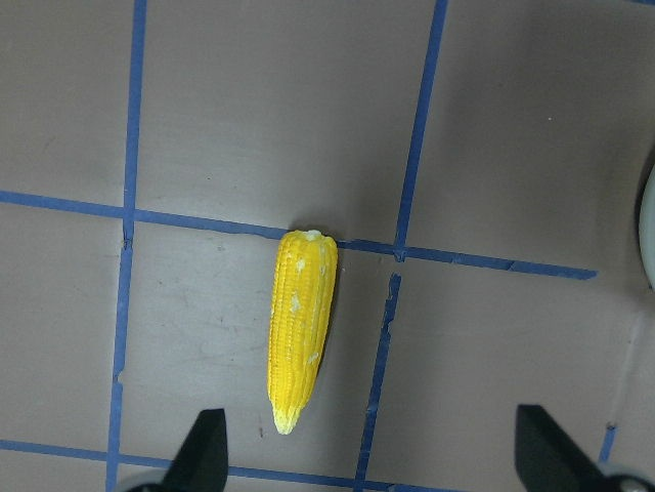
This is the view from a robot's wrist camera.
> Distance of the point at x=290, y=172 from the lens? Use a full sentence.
The depth of the point at x=290, y=172 is 40.8cm.
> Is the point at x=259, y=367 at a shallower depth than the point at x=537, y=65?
nope
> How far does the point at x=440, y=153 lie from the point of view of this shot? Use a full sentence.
The point at x=440, y=153 has a depth from the camera of 40.8cm.
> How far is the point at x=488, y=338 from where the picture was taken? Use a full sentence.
The point at x=488, y=338 lies at roughly 45.3cm from the camera.
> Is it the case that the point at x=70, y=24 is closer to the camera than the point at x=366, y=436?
yep
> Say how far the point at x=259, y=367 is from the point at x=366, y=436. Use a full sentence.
The segment joining the point at x=259, y=367 and the point at x=366, y=436 has a length of 12.9cm.
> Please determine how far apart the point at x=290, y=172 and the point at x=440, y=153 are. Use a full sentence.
The point at x=290, y=172 and the point at x=440, y=153 sit about 12.9cm from each other.
